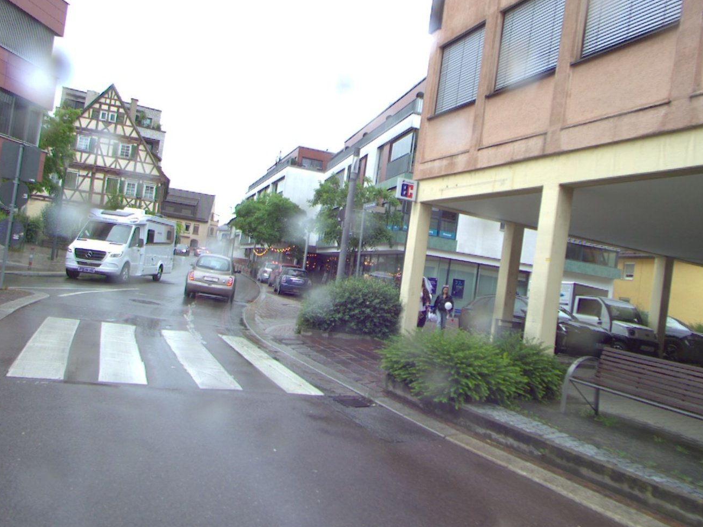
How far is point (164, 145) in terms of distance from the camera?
70486 mm

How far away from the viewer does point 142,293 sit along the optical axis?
54.8 ft

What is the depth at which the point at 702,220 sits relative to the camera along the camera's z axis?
378 inches

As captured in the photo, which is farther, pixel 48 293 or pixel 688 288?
pixel 688 288

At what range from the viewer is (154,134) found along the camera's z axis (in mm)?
69915

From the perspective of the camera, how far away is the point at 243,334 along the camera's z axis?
11030 mm

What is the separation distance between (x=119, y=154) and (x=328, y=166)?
17.5m

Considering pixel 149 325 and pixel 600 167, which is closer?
pixel 600 167

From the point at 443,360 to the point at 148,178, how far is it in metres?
42.6

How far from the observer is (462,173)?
10.5m

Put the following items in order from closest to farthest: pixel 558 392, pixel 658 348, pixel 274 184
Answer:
1. pixel 558 392
2. pixel 658 348
3. pixel 274 184

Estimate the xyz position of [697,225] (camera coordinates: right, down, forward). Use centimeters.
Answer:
(639, -68, 1004)

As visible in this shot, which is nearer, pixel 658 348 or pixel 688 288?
pixel 658 348

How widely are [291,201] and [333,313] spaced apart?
118 ft

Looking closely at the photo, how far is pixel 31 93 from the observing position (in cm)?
2031

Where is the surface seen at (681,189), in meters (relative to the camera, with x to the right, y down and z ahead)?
(4.59, -1.00, 7.57)

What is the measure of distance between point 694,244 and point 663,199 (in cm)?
498

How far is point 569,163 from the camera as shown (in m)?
8.11

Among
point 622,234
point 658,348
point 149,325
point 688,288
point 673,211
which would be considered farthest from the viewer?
point 688,288

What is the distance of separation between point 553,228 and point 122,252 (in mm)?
15401

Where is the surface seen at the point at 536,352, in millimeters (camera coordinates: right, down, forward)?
(2504, 1164, 7327)

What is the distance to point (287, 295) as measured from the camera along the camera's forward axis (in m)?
27.5

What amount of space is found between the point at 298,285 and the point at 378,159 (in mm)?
10469
